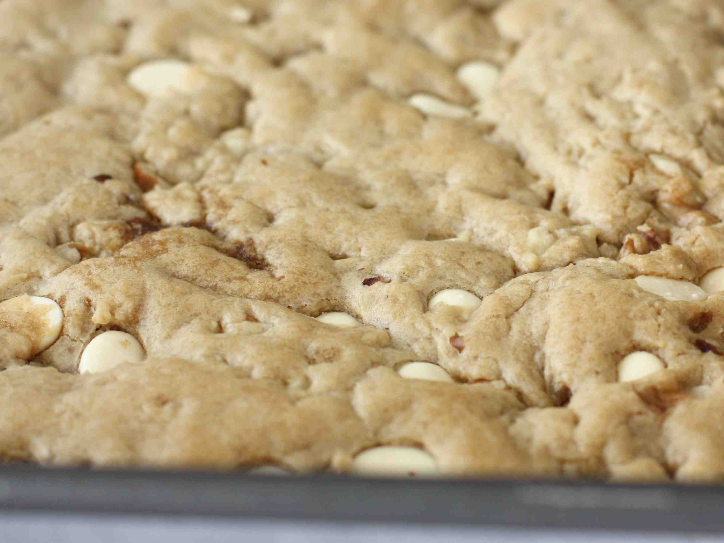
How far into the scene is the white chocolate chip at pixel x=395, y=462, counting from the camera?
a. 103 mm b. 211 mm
b.
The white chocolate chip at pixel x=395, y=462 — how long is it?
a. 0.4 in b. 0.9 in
a.
